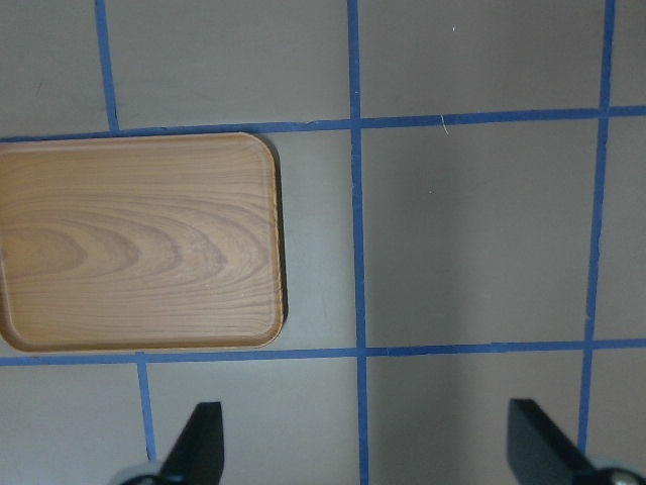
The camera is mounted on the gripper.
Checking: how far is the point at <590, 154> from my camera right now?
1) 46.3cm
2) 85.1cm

1)

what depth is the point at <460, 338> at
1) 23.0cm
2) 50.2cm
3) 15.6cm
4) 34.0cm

2)

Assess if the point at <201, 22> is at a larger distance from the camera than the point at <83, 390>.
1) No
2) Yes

1)

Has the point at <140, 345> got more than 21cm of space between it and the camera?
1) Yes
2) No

1)

